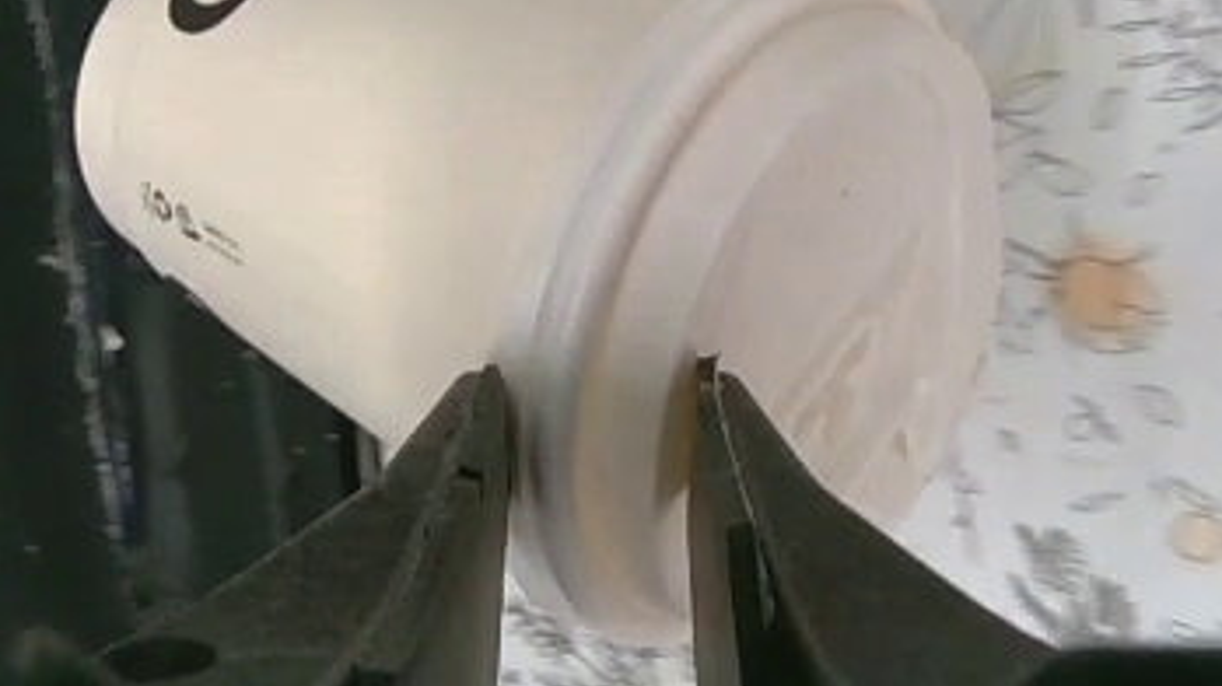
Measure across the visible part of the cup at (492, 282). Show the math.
Real span ≈ 12.3 cm
Edges: (151, 264), (994, 309)
Span in the image = √((994 - 151)² + (309 - 264)²) = 844 px
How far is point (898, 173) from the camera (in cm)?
16.7
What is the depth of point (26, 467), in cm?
34.4
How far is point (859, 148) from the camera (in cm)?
15.8
